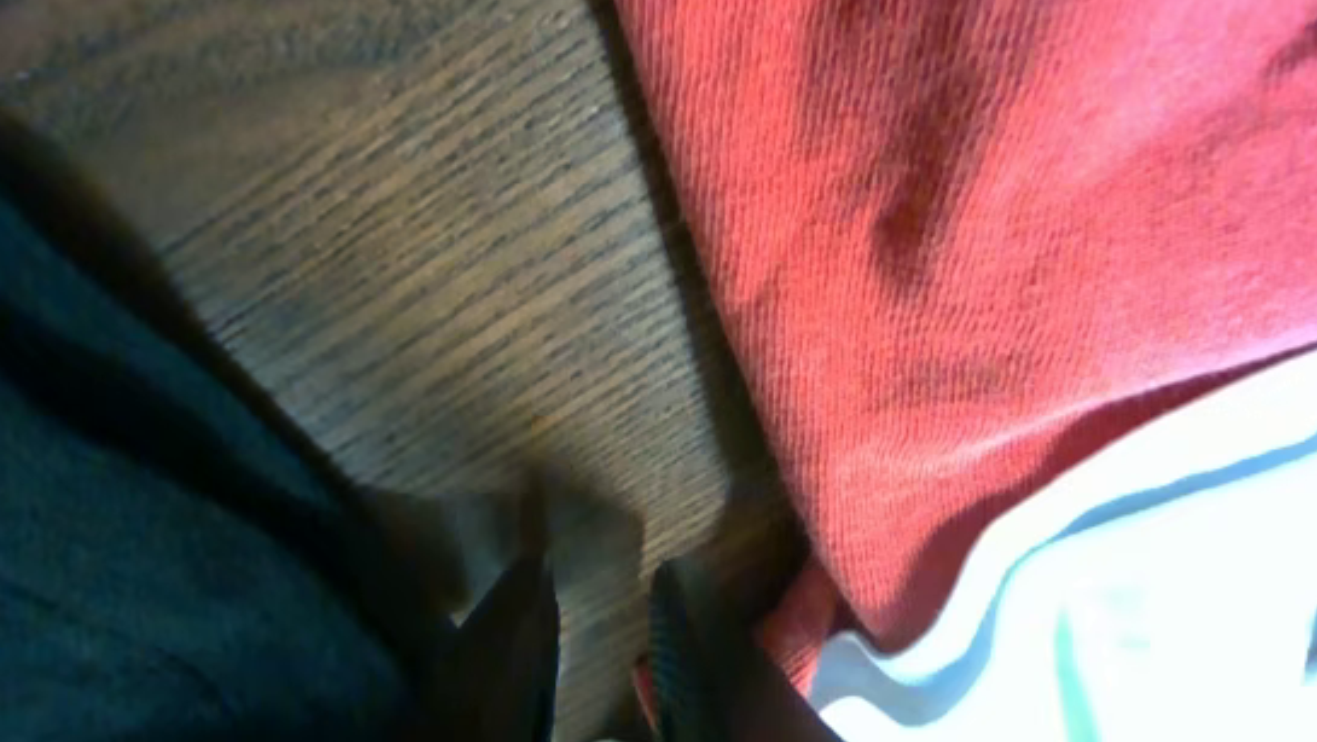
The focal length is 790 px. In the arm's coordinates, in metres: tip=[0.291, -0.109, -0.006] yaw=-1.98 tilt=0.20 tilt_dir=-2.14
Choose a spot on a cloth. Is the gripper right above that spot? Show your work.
Cloth: at (1165, 610)
Going straight down, the gripper lands at: (593, 567)
Gap right in the picture: about 0.065 m
Gap up in the picture: about 0.001 m
Picture right, in the arm's axes = (cos(yaw), sin(yaw)) = (cos(-1.98), sin(-1.98)) = (-0.398, -0.917)
Picture up, in the arm's axes = (-sin(yaw), cos(yaw)) = (0.917, -0.398)
Move = gap right * picture right + gap up * picture up = 0.065 * (-0.398, -0.917) + 0.001 * (0.917, -0.398) = (-0.025, -0.060) m
Goal = tip + move = (0.291, -0.109) + (-0.025, -0.060) = (0.266, -0.169) m
Distance to move = sqrt((-0.025)^2 + (-0.060)^2) = 0.065 m
Lined up (within 0.02 m)? 0.065 >= 0.02, so no
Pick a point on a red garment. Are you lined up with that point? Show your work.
Red garment: at (1013, 83)
Going straight down, the gripper lands at: (593, 567)
Gap right in the picture: about 0.031 m
Gap up in the picture: about 0.061 m
Picture right, in the arm's axes = (cos(yaw), sin(yaw)) = (cos(-1.98), sin(-1.98)) = (-0.398, -0.917)
Picture up, in the arm's axes = (-sin(yaw), cos(yaw)) = (0.917, -0.398)
Move = gap right * picture right + gap up * picture up = 0.031 * (-0.398, -0.917) + 0.061 * (0.917, -0.398) = (0.044, -0.053) m
Goal = tip + move = (0.291, -0.109) + (0.044, -0.053) = (0.335, -0.162) m
Distance to move = sqrt(0.044^2 + (-0.053)^2) = 0.069 m
Lined up (within 0.02 m)? 0.069 >= 0.02, so no
